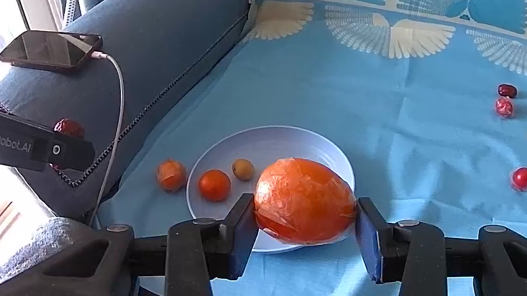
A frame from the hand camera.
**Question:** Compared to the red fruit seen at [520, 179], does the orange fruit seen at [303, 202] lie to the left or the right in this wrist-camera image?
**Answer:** left

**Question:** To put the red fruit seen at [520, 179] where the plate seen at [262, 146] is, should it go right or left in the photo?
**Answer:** left

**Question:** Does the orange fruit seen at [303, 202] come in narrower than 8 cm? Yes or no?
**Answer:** yes

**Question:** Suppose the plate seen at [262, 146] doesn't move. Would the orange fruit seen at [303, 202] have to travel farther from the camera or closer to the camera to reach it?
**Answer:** farther

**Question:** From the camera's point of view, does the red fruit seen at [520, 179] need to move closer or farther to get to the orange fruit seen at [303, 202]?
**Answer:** closer

